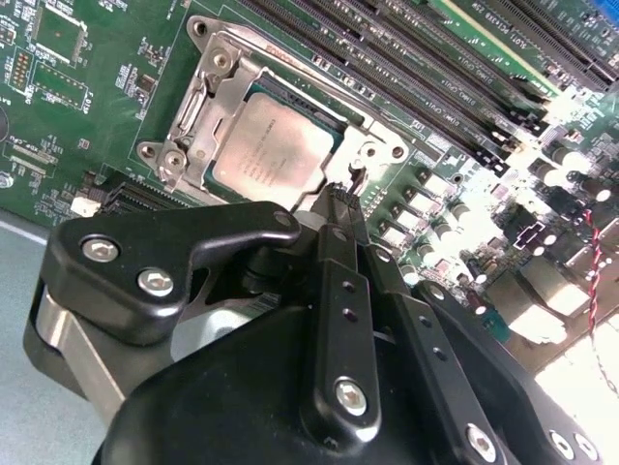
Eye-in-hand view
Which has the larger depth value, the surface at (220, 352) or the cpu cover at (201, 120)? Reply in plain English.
The cpu cover at (201, 120) is the more distant one.
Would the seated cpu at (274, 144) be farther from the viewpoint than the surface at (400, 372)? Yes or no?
yes
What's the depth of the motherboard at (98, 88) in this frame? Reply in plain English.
About 154 millimeters.
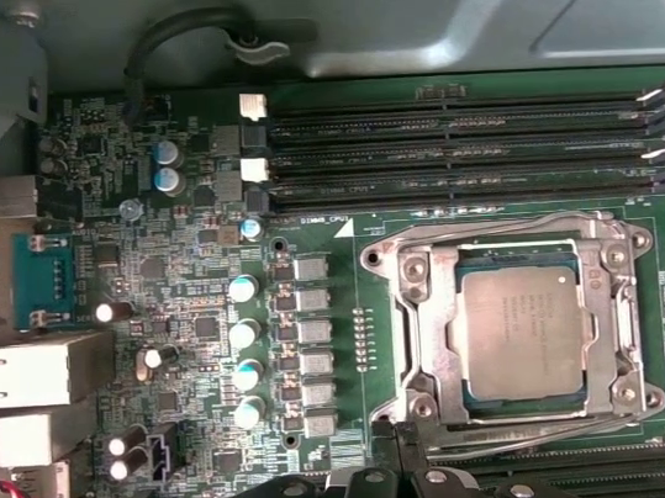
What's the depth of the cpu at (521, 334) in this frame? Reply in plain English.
About 159 millimeters.
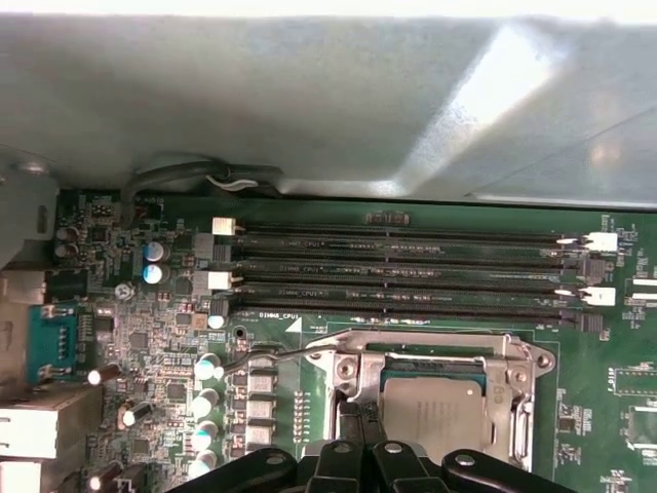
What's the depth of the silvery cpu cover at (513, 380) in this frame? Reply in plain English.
About 161 millimeters.
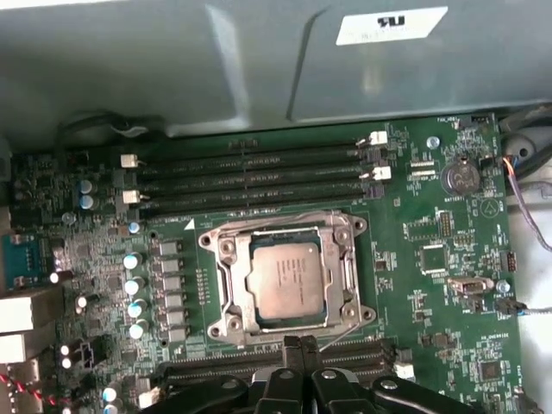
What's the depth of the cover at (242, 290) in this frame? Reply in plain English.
About 203 millimeters.
